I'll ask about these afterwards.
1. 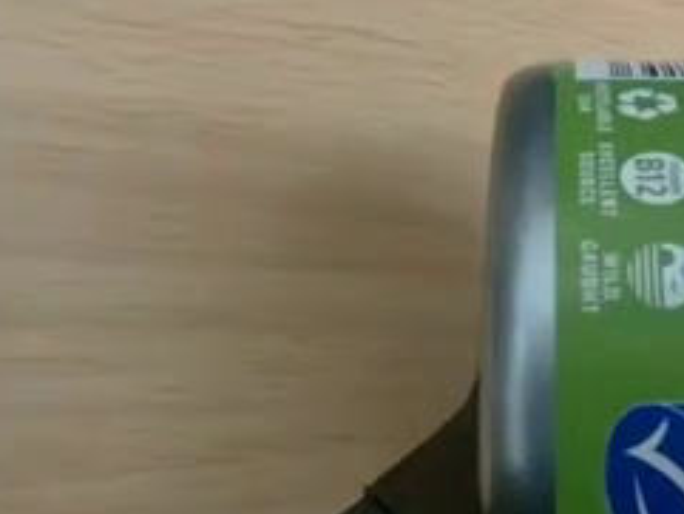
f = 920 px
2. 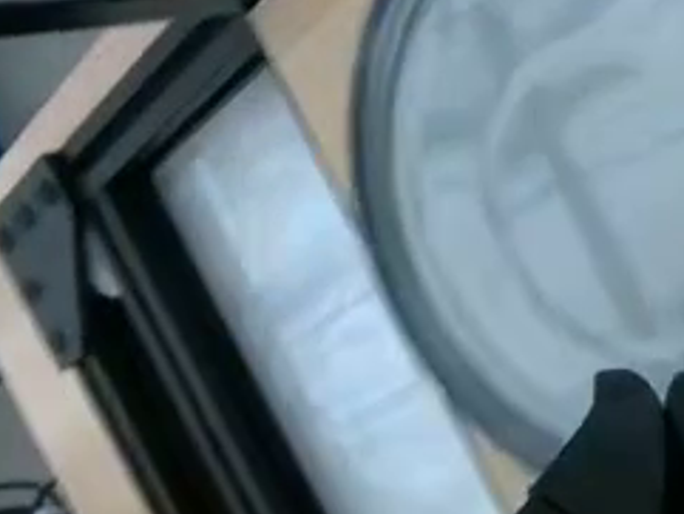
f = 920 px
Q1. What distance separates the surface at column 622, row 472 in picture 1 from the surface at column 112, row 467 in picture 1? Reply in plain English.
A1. I'd say 7.2 centimetres.

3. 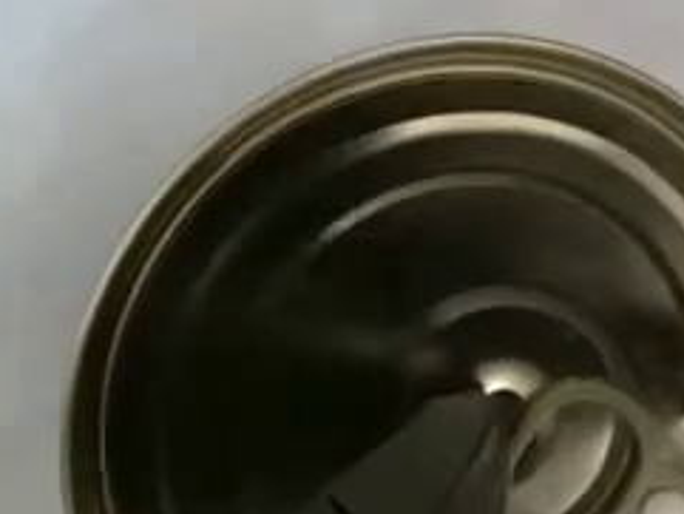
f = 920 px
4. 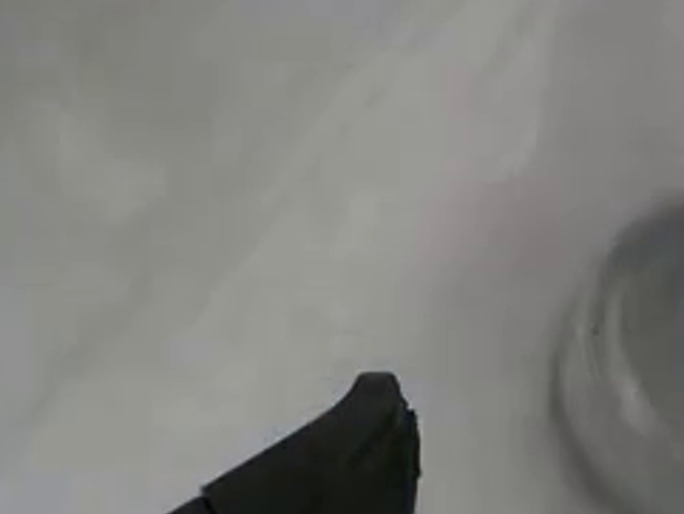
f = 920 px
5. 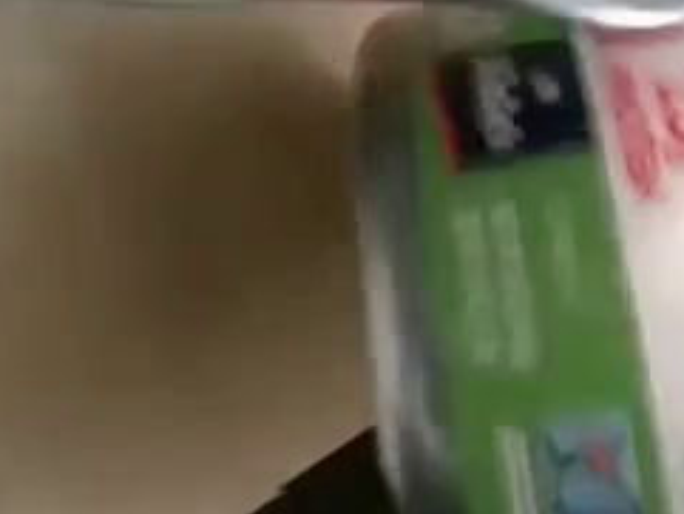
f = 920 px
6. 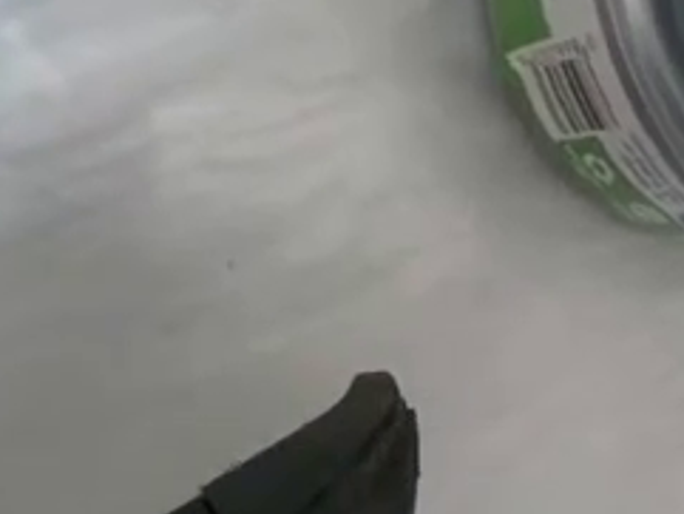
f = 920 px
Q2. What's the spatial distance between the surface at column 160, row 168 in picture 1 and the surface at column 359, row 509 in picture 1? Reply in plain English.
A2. Just about 6.1 centimetres.

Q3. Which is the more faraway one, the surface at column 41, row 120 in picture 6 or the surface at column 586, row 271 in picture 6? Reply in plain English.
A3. The surface at column 586, row 271 in picture 6, it's more distant.

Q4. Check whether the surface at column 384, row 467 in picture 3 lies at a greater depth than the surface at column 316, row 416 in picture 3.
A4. No

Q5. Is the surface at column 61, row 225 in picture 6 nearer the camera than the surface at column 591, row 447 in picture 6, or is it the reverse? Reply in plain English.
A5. That's the surface at column 61, row 225 in picture 6.

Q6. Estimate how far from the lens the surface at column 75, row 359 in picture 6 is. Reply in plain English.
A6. The depth is 12.8 centimetres.

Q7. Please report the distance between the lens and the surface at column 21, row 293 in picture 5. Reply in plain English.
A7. Maybe 9.4 centimetres.

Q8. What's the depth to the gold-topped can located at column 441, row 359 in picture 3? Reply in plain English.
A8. 12.3 centimetres, roughly.

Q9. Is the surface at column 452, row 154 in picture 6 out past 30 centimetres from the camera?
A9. No

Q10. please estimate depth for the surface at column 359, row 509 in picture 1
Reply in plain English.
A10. About 7.4 centimetres.

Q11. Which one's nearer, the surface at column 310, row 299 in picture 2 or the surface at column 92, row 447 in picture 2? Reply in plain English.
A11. It's the surface at column 310, row 299 in picture 2.

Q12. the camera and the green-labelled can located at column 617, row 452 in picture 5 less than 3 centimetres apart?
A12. No

